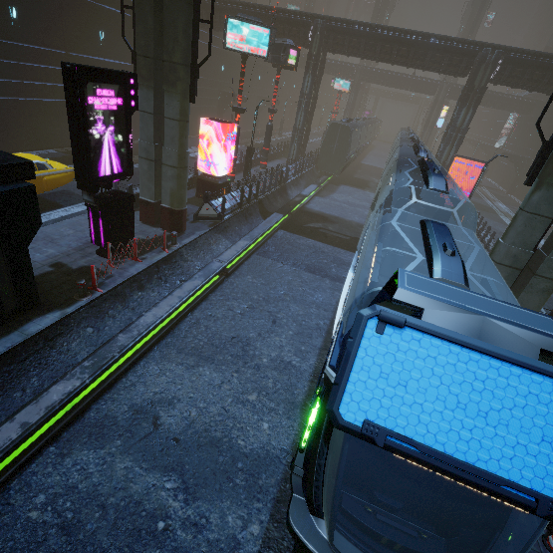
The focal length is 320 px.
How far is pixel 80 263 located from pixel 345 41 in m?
27.2

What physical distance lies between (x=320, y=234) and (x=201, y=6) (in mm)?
24846

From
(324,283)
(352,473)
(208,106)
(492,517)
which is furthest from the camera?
(208,106)

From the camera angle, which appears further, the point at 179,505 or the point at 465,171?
the point at 465,171

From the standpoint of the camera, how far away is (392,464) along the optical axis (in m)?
4.67

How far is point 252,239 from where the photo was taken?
16.4m

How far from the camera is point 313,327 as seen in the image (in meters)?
12.4

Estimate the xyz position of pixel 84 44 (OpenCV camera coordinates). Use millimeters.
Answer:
(-13198, -15942, 21750)

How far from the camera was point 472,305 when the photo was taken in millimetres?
3724

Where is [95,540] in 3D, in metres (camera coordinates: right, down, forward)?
(-3.31, 4.81, 5.89)

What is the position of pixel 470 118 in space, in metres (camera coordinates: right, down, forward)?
(15.93, -13.01, 25.94)

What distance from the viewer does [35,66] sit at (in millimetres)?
19247

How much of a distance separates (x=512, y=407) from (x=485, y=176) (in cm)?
6649

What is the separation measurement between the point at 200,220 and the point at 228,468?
465 inches

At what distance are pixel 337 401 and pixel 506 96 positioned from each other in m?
65.0

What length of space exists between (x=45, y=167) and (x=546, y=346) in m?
17.5

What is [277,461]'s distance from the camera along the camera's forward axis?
772 cm

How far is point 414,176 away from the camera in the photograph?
14832 millimetres

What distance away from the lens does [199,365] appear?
9777 millimetres

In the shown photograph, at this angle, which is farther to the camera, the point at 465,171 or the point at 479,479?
the point at 465,171

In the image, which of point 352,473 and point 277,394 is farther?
point 277,394

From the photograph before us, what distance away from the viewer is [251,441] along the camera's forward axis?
8024 mm

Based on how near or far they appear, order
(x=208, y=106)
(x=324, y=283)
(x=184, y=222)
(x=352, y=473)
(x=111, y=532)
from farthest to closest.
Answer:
(x=208, y=106) → (x=324, y=283) → (x=184, y=222) → (x=111, y=532) → (x=352, y=473)
